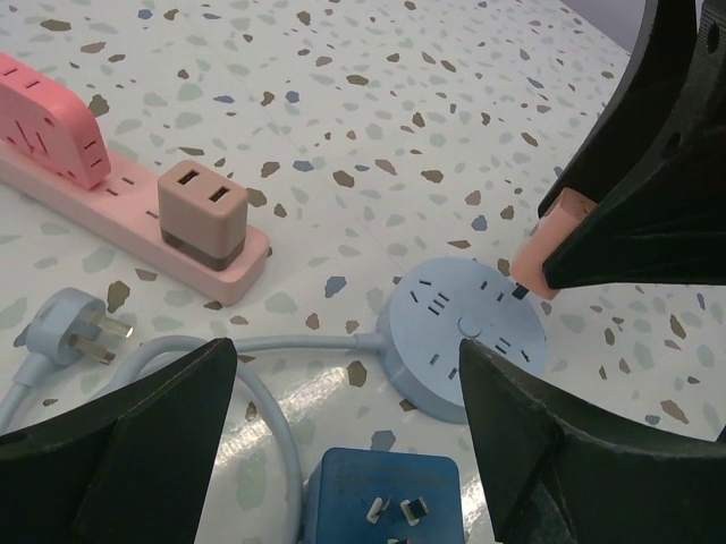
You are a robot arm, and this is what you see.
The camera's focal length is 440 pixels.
Given the spot at column 366, row 31 and the spot at column 64, row 458, return the one closer to the camera.
Answer: the spot at column 64, row 458
The spot at column 64, row 458 from the spot at column 51, row 122, distance? Say it as you would aloud.
Answer: two hundred twelve millimetres
i need the depth for the spot at column 380, row 305
Say it as you would aloud.
Answer: two hundred ninety-two millimetres
By how much does the camera's distance to the spot at column 526, row 53 exceed its distance to the spot at column 51, row 122? Say it as you would aloud.
Answer: three hundred four millimetres
How far does the spot at column 524, row 319 lie from the point of view of this shot? Say it as you would aloud.
Answer: two hundred seventy-seven millimetres
Can you measure the spot at column 526, row 53 to the spot at column 524, row 319? Say it as you would aloud.
Answer: three hundred eighty-seven millimetres
Tell me the distance from the camera to the spot at column 230, row 464. Say it as you would aloud.
Answer: two hundred twenty-two millimetres
